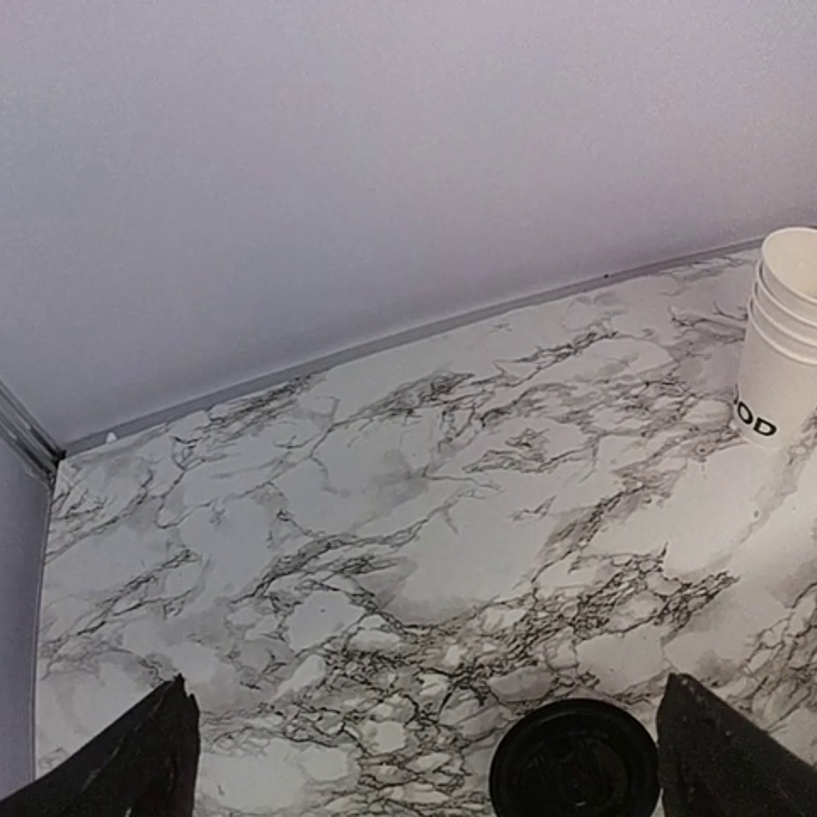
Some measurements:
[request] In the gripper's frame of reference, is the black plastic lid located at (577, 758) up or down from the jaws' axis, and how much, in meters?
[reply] 0.193m down
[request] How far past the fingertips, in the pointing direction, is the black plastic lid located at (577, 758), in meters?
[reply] 0.106m
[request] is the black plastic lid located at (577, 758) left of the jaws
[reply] No
